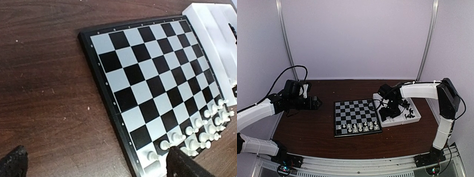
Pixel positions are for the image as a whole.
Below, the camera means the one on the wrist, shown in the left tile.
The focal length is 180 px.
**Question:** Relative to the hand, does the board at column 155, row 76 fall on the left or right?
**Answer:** Right

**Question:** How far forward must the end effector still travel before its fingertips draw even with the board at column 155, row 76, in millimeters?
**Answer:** 201 millimeters

